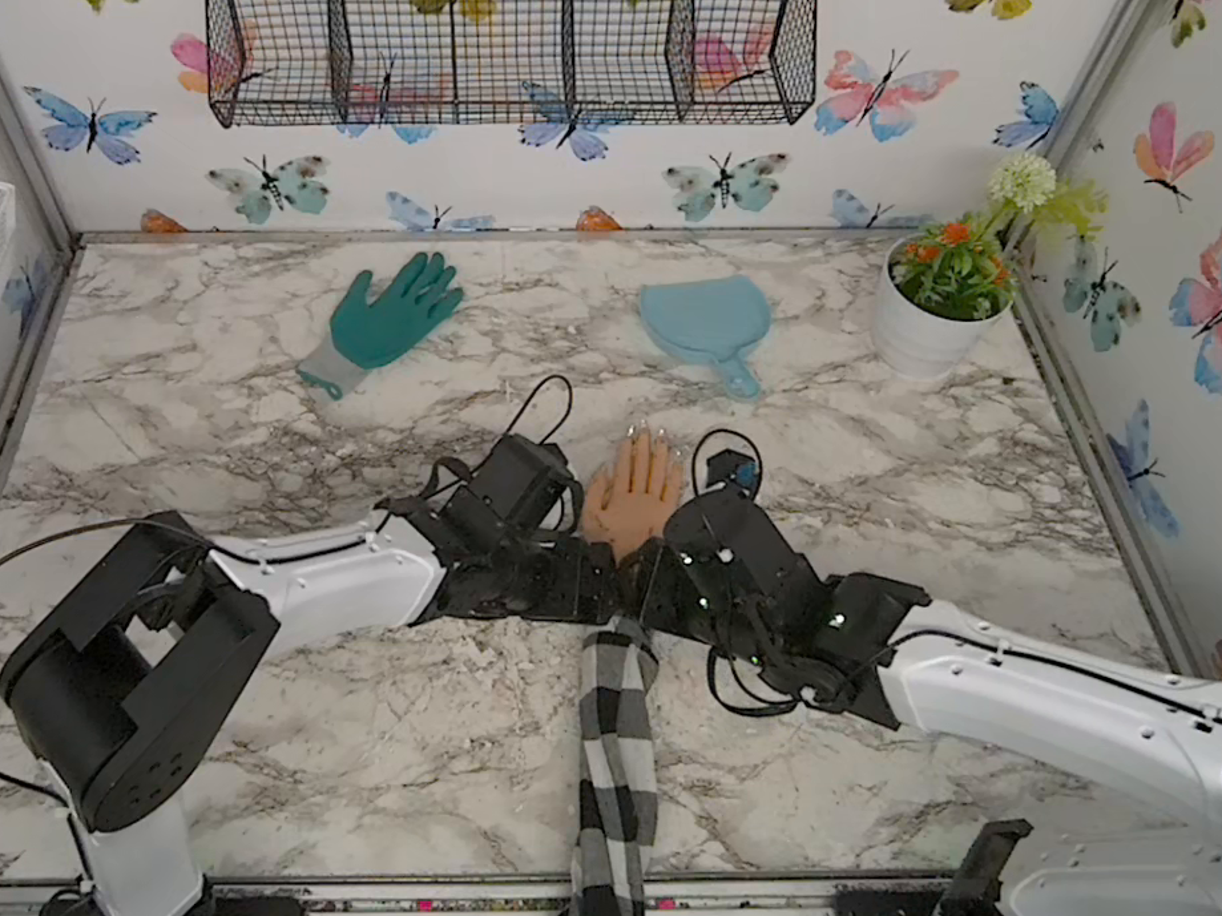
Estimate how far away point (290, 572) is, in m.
0.54
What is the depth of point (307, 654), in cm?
90.5
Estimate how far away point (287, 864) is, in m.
0.80
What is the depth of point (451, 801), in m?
0.83
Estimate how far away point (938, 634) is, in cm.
56.0
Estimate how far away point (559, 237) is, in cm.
126.1
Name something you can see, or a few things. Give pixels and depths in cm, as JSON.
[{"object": "white plant pot", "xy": [946, 307], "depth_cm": 103.1}, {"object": "green grey work glove", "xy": [367, 333], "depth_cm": 113.5}, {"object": "artificial green flowering plant", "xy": [939, 266], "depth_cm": 97.1}]
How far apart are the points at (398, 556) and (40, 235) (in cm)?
81.3
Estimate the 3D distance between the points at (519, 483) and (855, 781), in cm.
40.6
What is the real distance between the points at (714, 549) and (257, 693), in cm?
46.6
